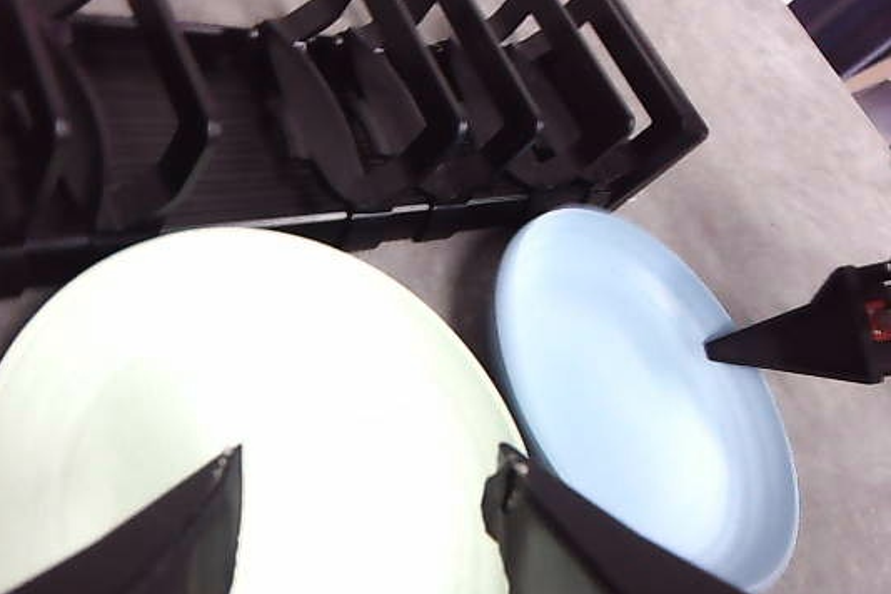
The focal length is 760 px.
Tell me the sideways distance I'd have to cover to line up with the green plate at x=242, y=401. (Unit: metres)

0.05 m to the left

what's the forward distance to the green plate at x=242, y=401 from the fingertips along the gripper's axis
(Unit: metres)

~0.14 m

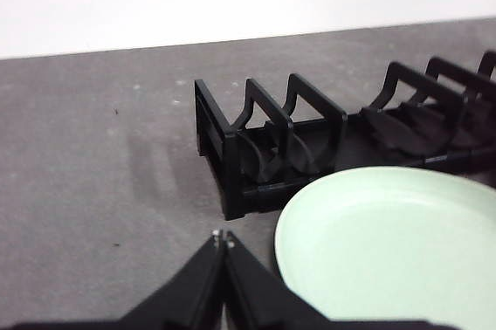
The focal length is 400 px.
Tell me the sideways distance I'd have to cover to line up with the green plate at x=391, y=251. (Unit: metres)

0.12 m to the right

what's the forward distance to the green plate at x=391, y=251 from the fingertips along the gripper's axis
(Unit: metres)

~0.13 m

